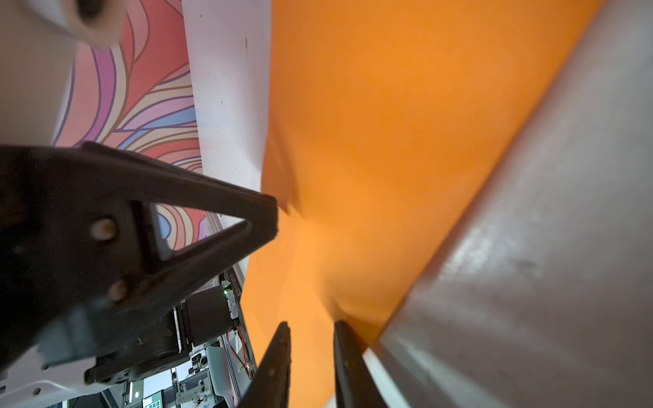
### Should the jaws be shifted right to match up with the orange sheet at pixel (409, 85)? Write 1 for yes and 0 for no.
1

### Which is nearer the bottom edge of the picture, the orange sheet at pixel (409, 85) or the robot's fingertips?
the robot's fingertips

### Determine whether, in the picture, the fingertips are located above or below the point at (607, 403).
above

